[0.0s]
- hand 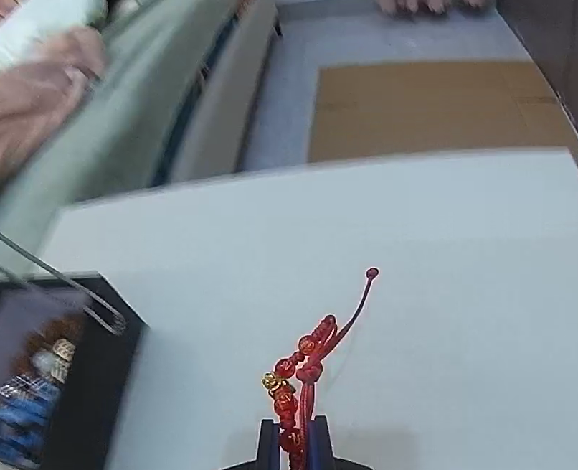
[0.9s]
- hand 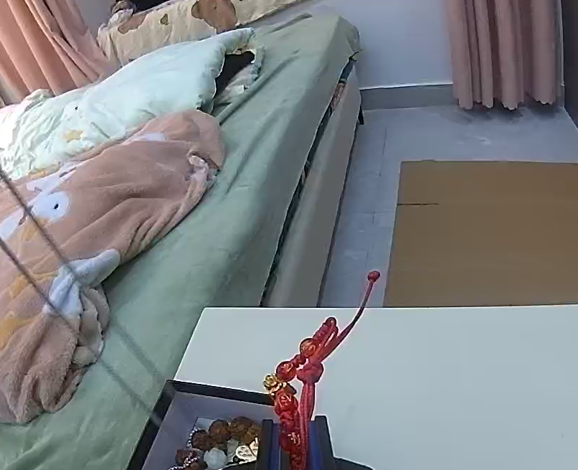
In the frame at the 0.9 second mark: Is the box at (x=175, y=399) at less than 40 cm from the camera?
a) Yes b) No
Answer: a)
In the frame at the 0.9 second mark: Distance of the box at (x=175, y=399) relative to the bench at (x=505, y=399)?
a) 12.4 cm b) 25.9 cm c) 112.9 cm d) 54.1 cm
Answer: b)
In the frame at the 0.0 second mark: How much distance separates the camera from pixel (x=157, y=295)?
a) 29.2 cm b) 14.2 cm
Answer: a)
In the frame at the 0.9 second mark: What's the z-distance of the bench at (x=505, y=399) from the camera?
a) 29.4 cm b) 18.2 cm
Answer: a)
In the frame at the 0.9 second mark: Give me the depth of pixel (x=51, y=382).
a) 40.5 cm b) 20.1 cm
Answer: a)
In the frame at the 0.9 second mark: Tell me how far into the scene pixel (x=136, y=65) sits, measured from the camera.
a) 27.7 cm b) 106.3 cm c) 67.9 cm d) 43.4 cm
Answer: b)
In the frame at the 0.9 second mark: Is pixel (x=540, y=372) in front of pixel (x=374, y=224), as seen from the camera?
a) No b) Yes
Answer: b)
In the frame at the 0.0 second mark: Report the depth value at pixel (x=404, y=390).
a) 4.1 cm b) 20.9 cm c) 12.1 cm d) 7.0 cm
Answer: b)
